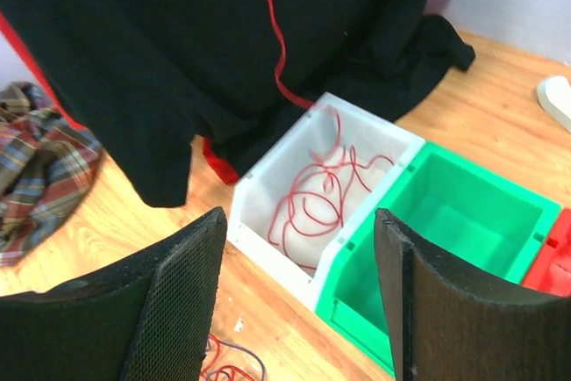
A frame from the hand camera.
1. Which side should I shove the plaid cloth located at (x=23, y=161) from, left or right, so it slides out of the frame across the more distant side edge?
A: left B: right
A
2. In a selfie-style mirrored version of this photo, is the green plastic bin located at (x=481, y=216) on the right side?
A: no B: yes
A
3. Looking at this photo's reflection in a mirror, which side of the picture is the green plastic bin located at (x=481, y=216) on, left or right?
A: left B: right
A
